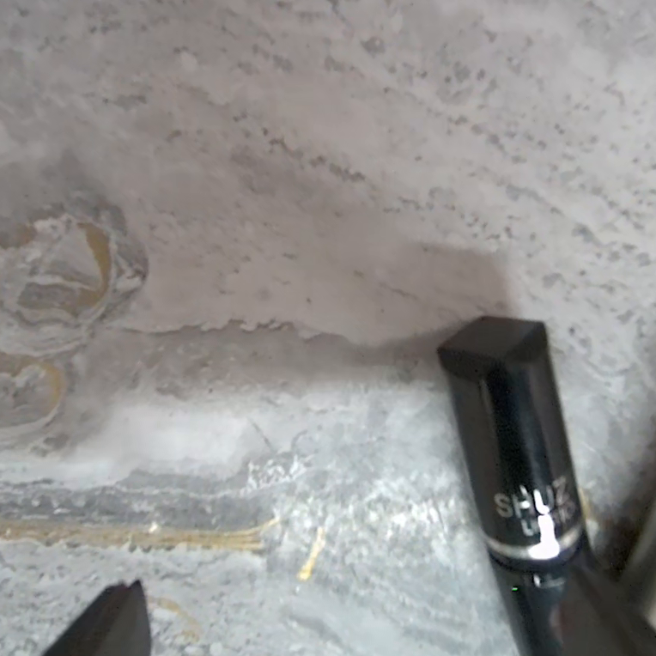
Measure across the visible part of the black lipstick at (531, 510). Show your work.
Physical size ≈ 1.9 cm
Edges: (480, 523), (581, 499)
Size in pixels = √((581 - 480)² + (523 - 499)²) = 104 px
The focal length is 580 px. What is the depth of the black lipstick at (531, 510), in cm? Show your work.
Depth = focal length × physical size / size in pixels = 580 × 1.9 / 104 = 10.6 cm
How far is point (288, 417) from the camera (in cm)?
11.5
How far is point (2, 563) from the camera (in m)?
0.12
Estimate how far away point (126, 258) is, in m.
0.10
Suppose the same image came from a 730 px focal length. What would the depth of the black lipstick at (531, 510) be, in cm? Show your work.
Depth = focal length × physical size / size in pixels = 730 × 1.9 / 104 = 13.3 cm
